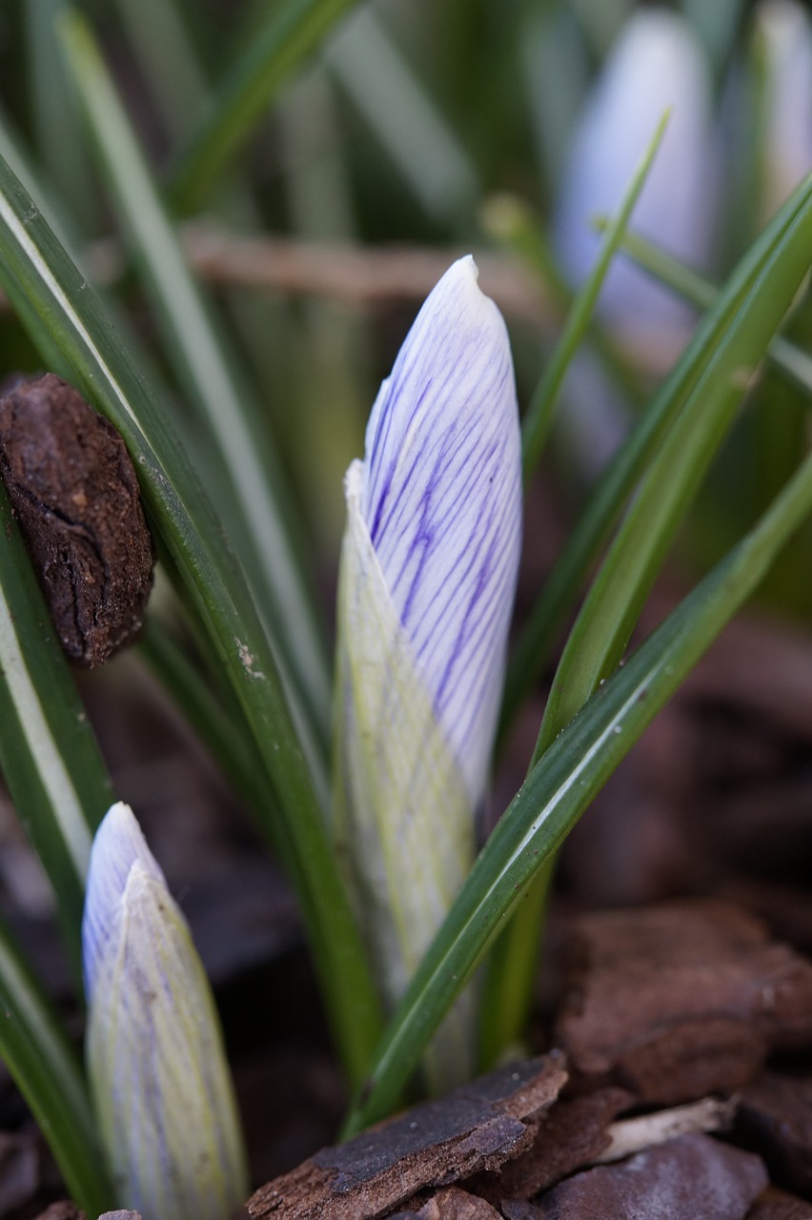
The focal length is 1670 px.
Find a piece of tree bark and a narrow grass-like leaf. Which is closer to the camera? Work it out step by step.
Piece of tree bark: at (556, 1147), depth ≈ 11.8 cm
Narrow grass-like leaf: at (208, 384), depth ≈ 14.6 cm
Comparison: 11.8 < 14.6
Closer: piece of tree bark
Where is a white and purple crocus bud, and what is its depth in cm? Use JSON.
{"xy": [427, 623], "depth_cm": 11.6}
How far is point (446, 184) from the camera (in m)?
0.194
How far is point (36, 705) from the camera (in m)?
0.114
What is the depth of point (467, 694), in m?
0.119
